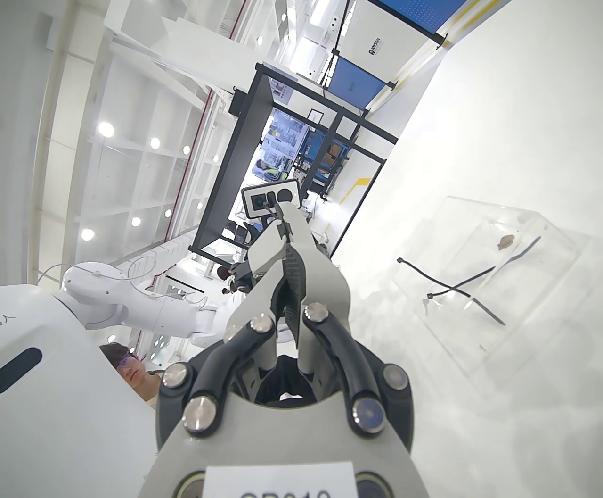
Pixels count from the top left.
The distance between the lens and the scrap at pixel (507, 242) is 18 cm.
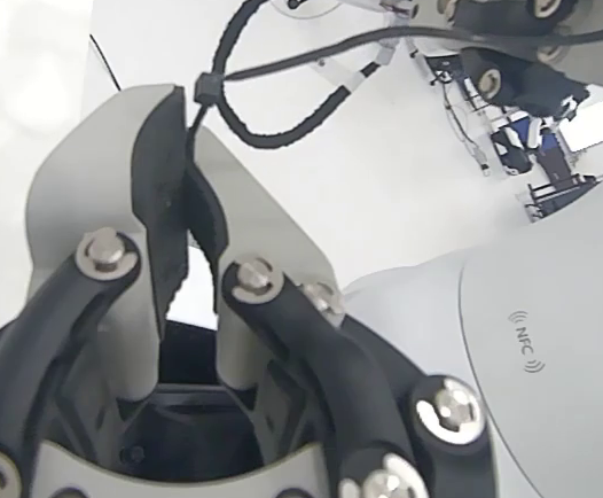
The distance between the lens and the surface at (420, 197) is 367 cm.
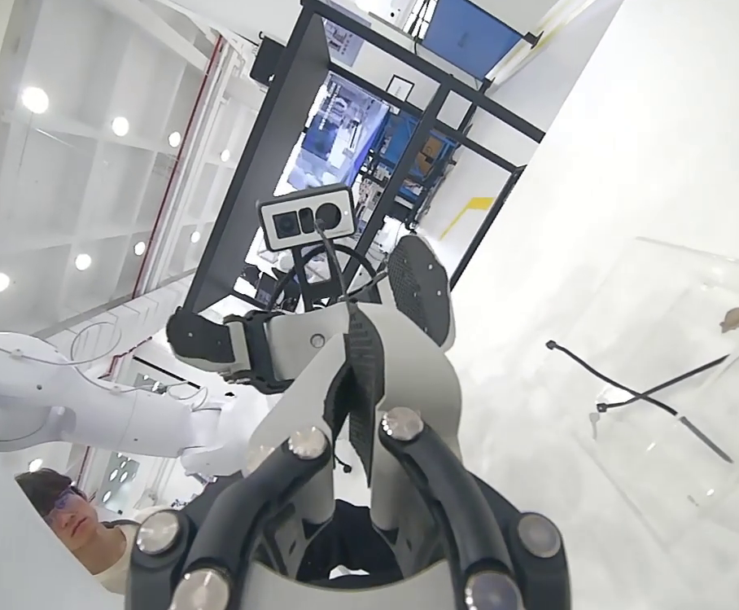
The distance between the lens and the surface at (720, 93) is 26 cm.
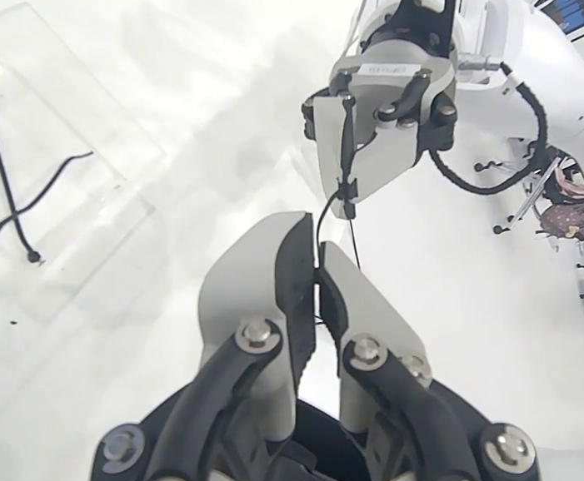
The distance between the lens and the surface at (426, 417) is 7 cm.
